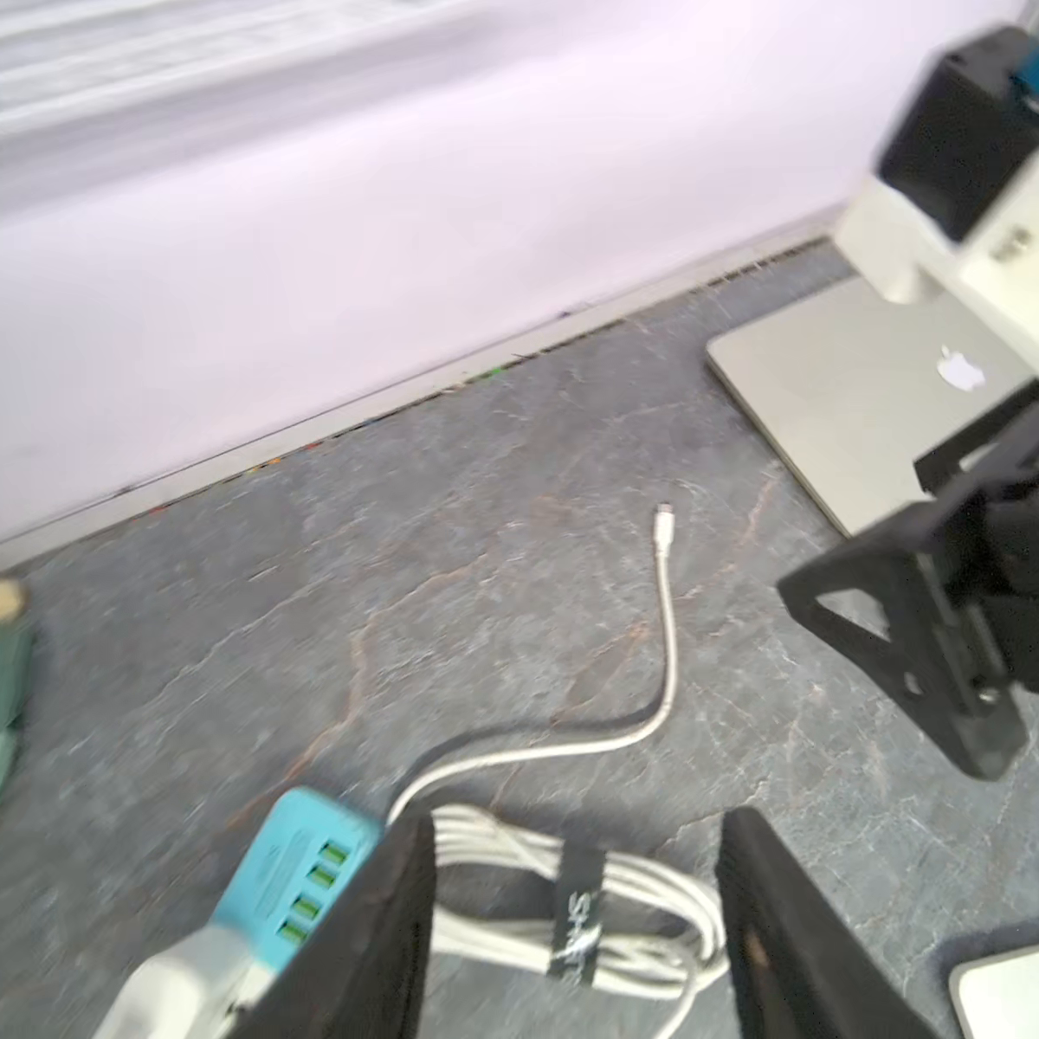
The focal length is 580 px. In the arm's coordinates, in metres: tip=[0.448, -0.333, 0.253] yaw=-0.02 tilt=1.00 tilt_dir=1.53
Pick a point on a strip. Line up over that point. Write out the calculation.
Strip: at (287, 836)
Going straight down, the gripper lands at: (548, 868)
Gap right in the picture ≈ -0.123 m
Gap up in the picture ≈ 0.012 m
Picture right, in the arm's axes = (cos(yaw), sin(yaw)) = (cos(-0.02), sin(-0.02)) = (1.000, -0.020)
Picture up, in the arm's axes = (-sin(yaw), cos(yaw)) = (0.020, 1.000)
Move = gap right * picture right + gap up * picture up = -0.123 * (1.000, -0.020) + 0.012 * (0.020, 1.000) = (-0.123, 0.014) m
Goal = tip + move = (0.448, -0.333) + (-0.123, 0.014) = (0.325, -0.319) m
Distance to move = sqrt((-0.123)^2 + 0.014^2) = 0.124 m
Already lined up (within 0.02 m)? 0.124 >= 0.02, so no
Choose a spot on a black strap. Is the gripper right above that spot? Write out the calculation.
Black strap: at (571, 907)
Going straight down, the gripper lands at: (548, 868)
Gap right in the picture ≈ 0.010 m
Gap up in the picture ≈ -0.015 m
Picture right, in the arm's axes = (cos(yaw), sin(yaw)) = (cos(-0.02), sin(-0.02)) = (1.000, -0.020)
Picture up, in the arm's axes = (-sin(yaw), cos(yaw)) = (0.020, 1.000)
Move = gap right * picture right + gap up * picture up = 0.010 * (1.000, -0.020) + (-0.015) * (0.020, 1.000) = (0.010, -0.015) m
Goal = tip + move = (0.448, -0.333) + (0.010, -0.015) = (0.458, -0.348) m
Distance to move = sqrt(0.010^2 + (-0.015)^2) = 0.018 m
Lined up (within 0.02 m)? 0.018 < 0.02, so yes
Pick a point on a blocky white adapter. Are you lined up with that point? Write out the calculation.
Blocky white adapter: at (177, 981)
Going straight down, the gripper lands at: (548, 868)
Gap right in the picture ≈ -0.143 m
Gap up in the picture ≈ -0.037 m
Picture right, in the arm's axes = (cos(yaw), sin(yaw)) = (cos(-0.02), sin(-0.02)) = (1.000, -0.020)
Picture up, in the arm's axes = (-sin(yaw), cos(yaw)) = (0.020, 1.000)
Move = gap right * picture right + gap up * picture up = -0.143 * (1.000, -0.020) + (-0.037) * (0.020, 1.000) = (-0.144, -0.034) m
Goal = tip + move = (0.448, -0.333) + (-0.144, -0.034) = (0.304, -0.367) m
Distance to move = sqrt((-0.144)^2 + (-0.034)^2) = 0.148 m
Lined up (within 0.02 m)? 0.148 >= 0.02, so no
